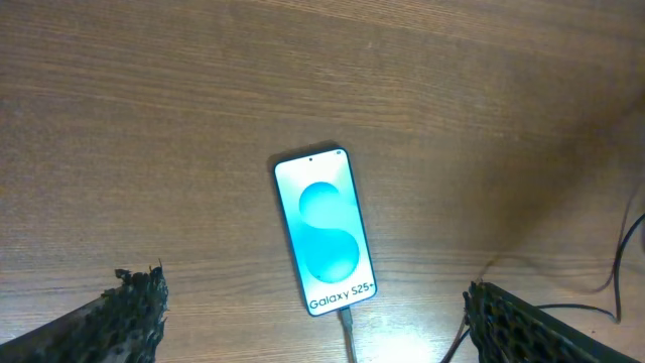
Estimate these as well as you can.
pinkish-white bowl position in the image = No pinkish-white bowl in view.
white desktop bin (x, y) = Not in view.
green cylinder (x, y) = Can't see any green cylinder.
phone position in the image = (325,232)
